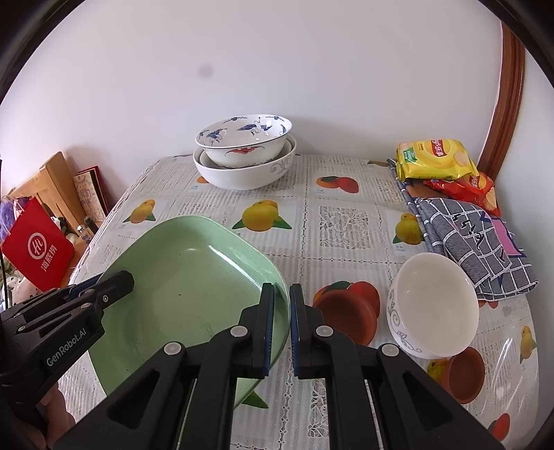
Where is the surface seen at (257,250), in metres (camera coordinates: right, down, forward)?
(-0.015, 0.009, 0.135)

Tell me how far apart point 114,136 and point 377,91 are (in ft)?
2.44

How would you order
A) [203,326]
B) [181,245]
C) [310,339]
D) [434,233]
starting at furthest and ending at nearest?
[434,233], [181,245], [203,326], [310,339]

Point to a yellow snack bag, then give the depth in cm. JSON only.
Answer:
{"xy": [433, 159], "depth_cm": 33.2}

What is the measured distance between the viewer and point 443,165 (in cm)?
31.7

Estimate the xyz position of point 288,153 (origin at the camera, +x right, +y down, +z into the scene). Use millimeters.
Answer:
(12, -138, 339)

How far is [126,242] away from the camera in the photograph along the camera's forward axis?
309 millimetres

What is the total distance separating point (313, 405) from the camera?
16.3 centimetres

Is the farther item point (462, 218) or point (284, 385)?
point (462, 218)

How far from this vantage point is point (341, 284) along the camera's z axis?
10.11 inches

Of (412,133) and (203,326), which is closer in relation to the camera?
(203,326)

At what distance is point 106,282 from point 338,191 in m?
0.37

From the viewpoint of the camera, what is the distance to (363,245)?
295 mm

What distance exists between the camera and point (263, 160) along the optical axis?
346 millimetres

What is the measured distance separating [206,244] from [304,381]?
16.6 centimetres

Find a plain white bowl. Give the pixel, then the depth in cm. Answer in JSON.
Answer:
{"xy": [433, 305], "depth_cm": 21.4}

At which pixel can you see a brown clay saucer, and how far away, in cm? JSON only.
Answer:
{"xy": [346, 318], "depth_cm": 21.0}

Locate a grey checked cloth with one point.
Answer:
(471, 239)

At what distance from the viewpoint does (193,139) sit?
48.1 cm

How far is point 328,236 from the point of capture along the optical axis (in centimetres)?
31.1

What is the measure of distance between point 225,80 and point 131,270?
44.3 centimetres
